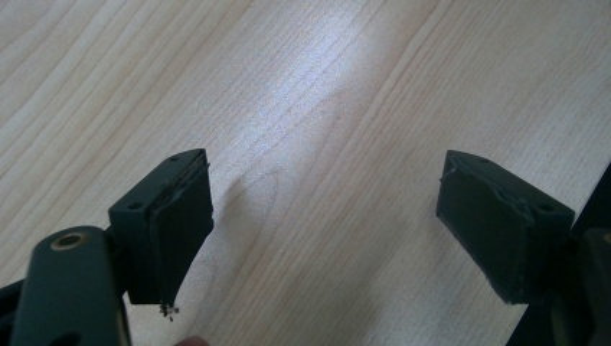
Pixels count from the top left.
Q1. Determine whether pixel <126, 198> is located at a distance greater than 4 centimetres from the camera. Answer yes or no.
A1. Yes.

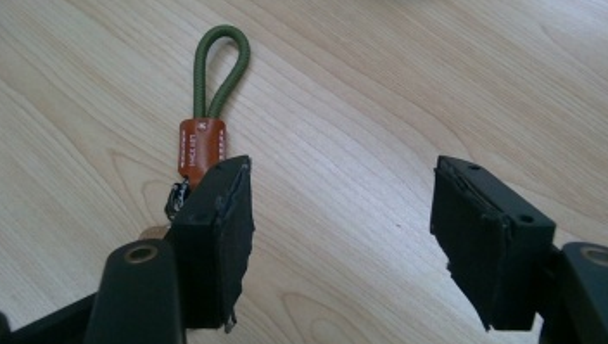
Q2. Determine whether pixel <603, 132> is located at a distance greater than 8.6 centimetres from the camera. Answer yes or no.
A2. Yes.

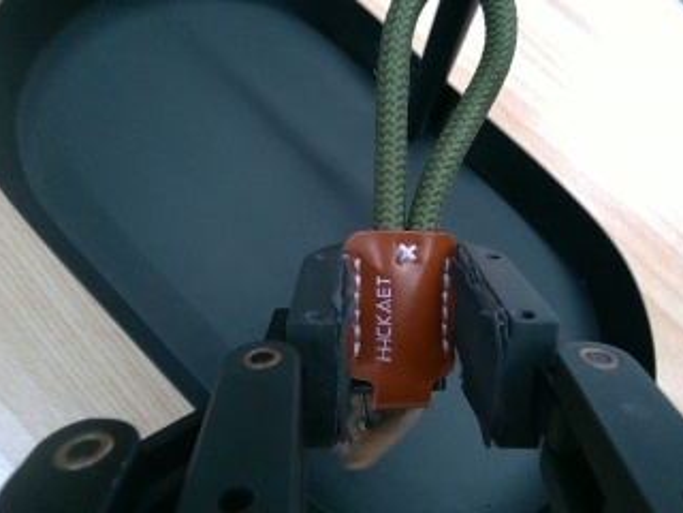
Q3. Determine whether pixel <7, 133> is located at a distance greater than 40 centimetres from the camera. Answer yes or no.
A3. No.

